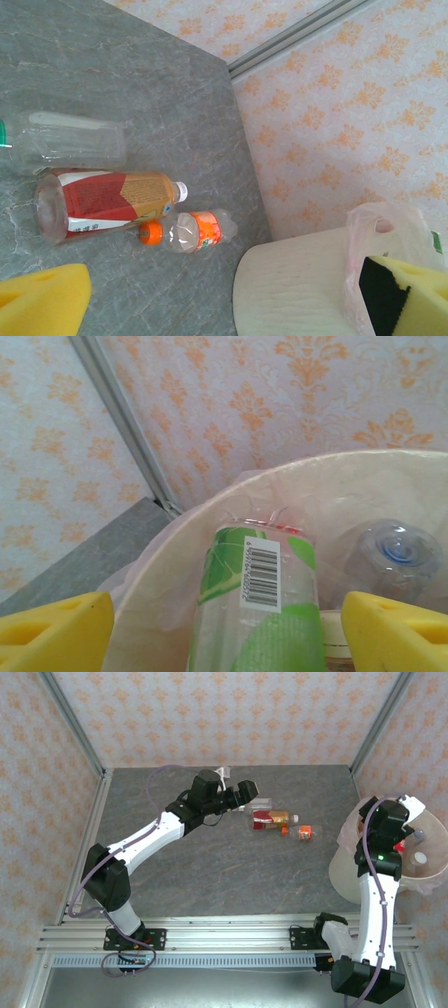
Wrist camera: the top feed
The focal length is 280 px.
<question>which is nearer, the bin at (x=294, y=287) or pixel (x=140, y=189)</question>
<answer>Pixel (x=140, y=189).</answer>
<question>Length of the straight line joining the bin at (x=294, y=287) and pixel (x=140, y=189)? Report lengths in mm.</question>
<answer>275 mm.</answer>
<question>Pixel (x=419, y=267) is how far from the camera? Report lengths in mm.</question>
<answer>79 mm.</answer>
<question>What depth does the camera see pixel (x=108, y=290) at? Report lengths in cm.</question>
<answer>32.0 cm.</answer>
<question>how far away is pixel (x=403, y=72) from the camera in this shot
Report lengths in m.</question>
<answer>0.529 m.</answer>
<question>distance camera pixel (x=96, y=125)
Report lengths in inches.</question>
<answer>12.0 in.</answer>
